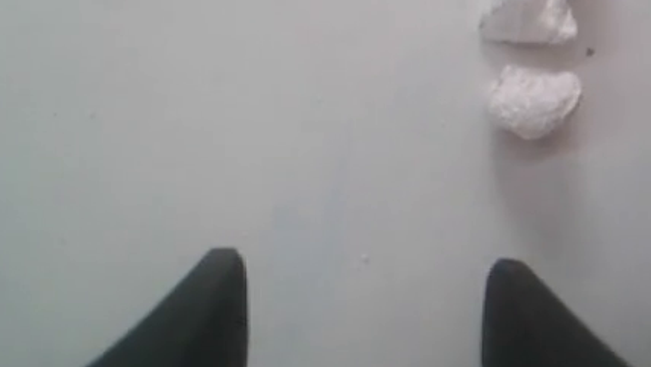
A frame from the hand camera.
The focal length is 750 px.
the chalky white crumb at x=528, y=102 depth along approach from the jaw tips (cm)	5.9
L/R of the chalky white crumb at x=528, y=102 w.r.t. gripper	right
